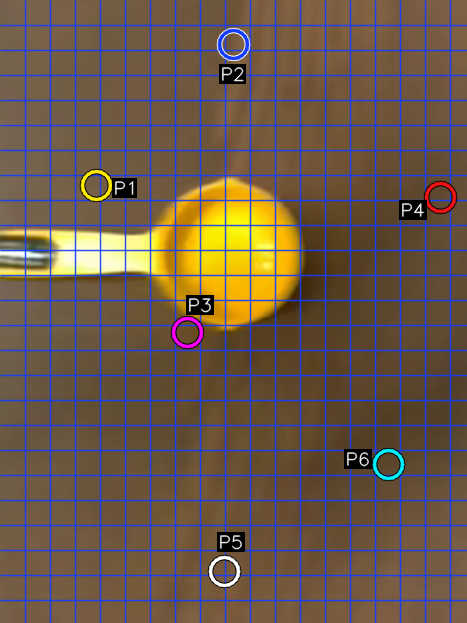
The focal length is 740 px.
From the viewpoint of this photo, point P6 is 39 cm away.
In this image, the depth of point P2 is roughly 37 cm.
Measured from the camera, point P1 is 35 cm away.
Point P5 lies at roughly 37 cm from the camera.
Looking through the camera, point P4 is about 40 cm away.
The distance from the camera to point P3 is 37 cm.
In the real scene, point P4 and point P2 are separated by 13 cm, point to point.
